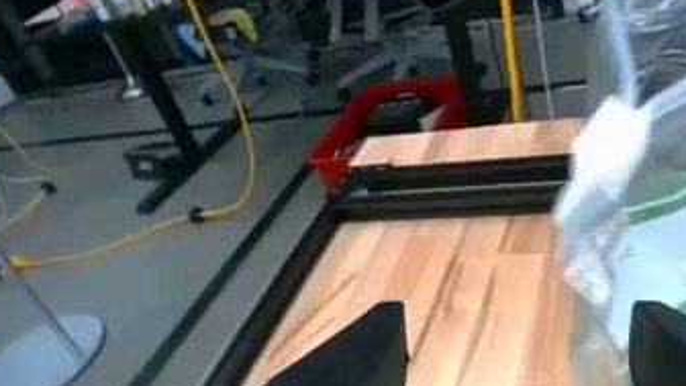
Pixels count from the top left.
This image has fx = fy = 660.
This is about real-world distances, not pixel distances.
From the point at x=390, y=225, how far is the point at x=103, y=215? 248 cm
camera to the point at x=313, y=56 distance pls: 353 cm
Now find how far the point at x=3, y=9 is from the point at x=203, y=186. 211 cm
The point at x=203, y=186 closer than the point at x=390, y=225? nope
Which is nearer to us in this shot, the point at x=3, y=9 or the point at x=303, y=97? the point at x=303, y=97
